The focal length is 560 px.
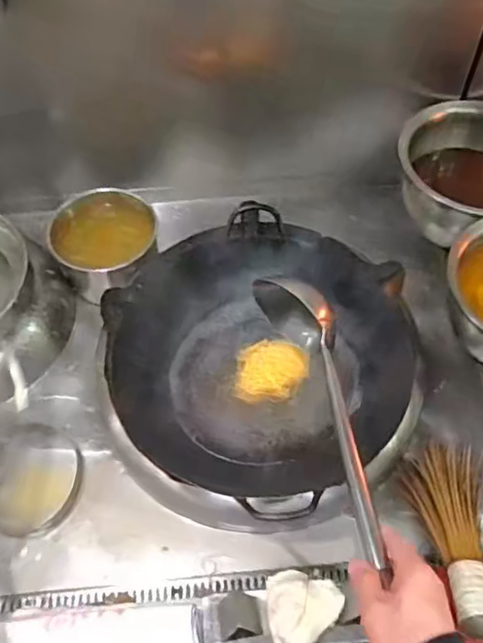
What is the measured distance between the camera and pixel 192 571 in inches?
31.72

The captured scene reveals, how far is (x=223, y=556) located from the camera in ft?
2.672

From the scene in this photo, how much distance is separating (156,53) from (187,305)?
59.9 cm

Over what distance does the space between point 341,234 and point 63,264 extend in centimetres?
51.3

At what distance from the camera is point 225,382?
0.883m

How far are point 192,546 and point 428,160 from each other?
2.654 ft

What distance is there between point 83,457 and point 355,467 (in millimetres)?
520

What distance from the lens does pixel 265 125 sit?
132.9 centimetres

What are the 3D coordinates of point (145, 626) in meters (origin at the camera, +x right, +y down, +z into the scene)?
(-0.124, 0.391, 0.675)

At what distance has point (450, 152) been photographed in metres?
1.093

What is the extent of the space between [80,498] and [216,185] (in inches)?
32.70

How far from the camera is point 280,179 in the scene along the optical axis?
1387mm

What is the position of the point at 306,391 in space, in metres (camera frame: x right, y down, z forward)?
(0.102, 0.111, 0.870)

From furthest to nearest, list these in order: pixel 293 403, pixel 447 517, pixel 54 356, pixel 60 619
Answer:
pixel 54 356 → pixel 293 403 → pixel 447 517 → pixel 60 619

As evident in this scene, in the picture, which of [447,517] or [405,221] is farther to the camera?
[405,221]

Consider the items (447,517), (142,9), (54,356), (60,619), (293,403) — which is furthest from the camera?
(142,9)

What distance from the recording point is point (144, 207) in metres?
1.091

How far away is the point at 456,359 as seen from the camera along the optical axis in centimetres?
94.2

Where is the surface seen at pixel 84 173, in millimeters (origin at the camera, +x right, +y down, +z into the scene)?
(-352, -324, 1339)

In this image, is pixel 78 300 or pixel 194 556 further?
pixel 78 300

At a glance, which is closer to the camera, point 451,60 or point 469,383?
point 469,383

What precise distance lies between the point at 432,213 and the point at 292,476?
58.9cm

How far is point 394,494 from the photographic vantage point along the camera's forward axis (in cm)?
84.7
